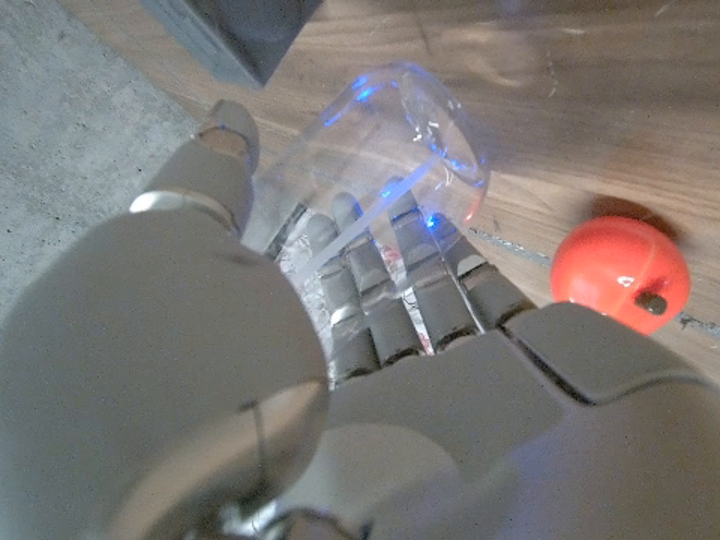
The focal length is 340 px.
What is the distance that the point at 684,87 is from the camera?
0.096 m

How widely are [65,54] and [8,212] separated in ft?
0.905

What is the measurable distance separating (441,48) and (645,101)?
0.084m

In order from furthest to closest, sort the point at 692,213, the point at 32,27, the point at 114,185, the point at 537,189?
the point at 114,185 > the point at 32,27 > the point at 537,189 > the point at 692,213

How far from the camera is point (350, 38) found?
188mm

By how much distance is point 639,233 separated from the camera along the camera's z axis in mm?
141

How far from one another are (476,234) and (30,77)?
0.778m

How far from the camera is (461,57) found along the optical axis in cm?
14.7

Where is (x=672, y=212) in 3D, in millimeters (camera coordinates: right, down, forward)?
(142, -24, 138)

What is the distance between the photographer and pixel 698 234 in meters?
0.139

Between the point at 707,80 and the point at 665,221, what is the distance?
7.5 centimetres

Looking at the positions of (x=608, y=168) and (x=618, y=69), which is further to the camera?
(x=608, y=168)

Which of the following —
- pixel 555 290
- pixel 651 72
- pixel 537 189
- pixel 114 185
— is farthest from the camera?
pixel 114 185

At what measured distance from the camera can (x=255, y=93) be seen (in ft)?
1.238

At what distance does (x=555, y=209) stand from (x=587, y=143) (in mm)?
62

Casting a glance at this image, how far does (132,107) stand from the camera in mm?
733

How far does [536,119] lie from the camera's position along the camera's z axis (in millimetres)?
147

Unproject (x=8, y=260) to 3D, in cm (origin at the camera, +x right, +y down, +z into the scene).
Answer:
(-64.5, -1.5, 70.3)

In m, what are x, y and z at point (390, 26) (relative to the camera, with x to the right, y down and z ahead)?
(0.015, -0.105, 0.160)

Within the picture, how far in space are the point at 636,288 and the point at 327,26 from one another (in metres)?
0.201

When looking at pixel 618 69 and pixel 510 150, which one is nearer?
pixel 618 69

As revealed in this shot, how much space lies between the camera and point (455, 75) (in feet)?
0.520

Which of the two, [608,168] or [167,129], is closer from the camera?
[608,168]
